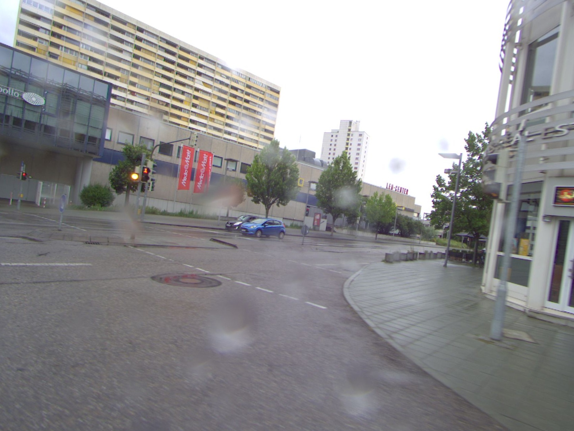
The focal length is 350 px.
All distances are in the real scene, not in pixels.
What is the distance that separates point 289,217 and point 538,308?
52.3 m

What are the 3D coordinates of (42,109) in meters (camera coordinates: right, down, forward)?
(-21.26, -8.84, 32.56)

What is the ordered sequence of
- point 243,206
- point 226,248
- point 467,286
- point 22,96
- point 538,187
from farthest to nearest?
point 243,206 > point 22,96 > point 226,248 > point 467,286 > point 538,187

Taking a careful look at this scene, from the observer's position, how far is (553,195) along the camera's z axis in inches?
320

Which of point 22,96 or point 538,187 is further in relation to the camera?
point 22,96

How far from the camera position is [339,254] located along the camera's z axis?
20142 mm

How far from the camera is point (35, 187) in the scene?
38.8m

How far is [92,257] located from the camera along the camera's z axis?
9.01 meters

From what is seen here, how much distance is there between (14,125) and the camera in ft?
103

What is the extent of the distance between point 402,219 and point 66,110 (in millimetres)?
55316

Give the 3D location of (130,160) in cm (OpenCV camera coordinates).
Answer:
(-1641, -558, 3850)

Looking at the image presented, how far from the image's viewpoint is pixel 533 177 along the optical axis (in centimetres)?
901

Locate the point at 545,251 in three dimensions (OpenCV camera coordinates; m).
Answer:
(6.32, 0.85, 8.24)

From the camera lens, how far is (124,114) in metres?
43.7

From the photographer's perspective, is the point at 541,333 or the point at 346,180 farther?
the point at 346,180

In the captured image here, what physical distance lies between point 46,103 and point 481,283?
36.8 m

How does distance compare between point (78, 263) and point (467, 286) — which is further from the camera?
point (467, 286)

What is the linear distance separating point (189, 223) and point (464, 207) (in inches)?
862

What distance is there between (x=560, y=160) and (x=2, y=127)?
37868 mm

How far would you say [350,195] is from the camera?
1782 inches

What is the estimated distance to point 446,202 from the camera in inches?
945

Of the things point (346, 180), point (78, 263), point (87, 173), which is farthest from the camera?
point (346, 180)

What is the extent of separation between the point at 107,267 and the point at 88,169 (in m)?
34.7
